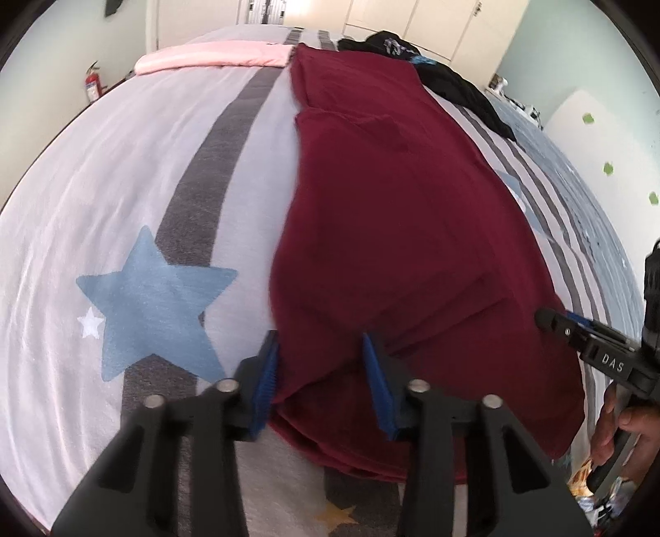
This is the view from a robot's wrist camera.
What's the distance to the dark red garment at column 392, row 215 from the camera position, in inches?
6.3 inches

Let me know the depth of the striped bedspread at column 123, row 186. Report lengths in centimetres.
13.7 centimetres

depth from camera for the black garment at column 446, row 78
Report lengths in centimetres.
41.8 centimetres

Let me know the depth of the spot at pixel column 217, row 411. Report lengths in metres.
0.062 metres

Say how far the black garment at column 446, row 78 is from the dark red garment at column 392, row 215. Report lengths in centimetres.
54.6 centimetres

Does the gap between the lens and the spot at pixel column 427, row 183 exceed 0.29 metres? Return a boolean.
false

